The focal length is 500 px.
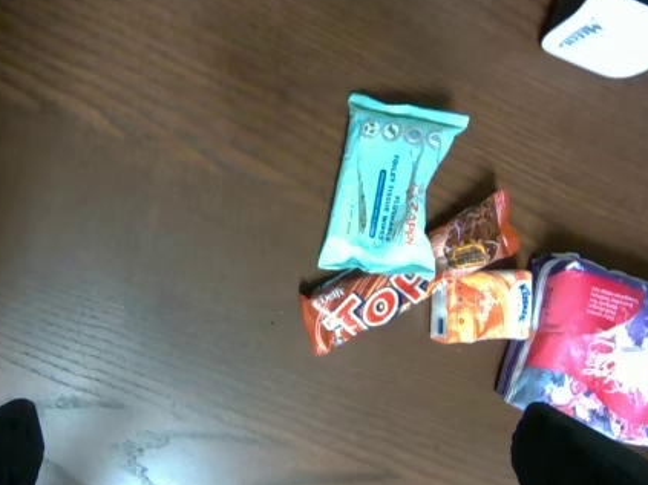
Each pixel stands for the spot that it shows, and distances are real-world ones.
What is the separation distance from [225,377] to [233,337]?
0.101ft

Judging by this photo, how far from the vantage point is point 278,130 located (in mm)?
368

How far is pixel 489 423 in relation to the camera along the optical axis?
42.6cm

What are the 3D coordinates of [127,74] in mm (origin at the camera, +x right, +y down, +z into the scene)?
(-137, -118, 338)

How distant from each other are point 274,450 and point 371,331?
11.9cm

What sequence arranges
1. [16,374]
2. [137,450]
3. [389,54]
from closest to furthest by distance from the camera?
1. [16,374]
2. [137,450]
3. [389,54]

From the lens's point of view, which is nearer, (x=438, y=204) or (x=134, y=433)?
(x=134, y=433)

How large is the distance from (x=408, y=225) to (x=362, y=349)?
10.7cm

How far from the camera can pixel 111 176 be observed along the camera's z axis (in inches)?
13.27

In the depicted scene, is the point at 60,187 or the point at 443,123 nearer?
the point at 60,187

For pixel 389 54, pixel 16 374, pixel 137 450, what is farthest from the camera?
pixel 389 54

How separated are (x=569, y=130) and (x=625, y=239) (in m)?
0.109

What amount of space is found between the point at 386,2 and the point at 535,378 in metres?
0.303

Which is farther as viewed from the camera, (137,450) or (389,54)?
(389,54)

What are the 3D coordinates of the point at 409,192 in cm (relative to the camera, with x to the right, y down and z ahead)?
(5.8, -3.5, 35.4)

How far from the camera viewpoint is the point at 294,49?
0.369 metres

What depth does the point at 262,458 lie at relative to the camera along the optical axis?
1.231 ft

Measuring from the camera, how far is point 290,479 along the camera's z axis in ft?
1.252

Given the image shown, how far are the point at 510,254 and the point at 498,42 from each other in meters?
0.171

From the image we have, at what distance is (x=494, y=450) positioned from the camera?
0.429 metres

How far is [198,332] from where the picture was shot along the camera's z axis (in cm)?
35.8

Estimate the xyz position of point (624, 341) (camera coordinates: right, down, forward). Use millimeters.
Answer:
(216, 73, 380)

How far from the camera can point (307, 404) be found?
1.256ft
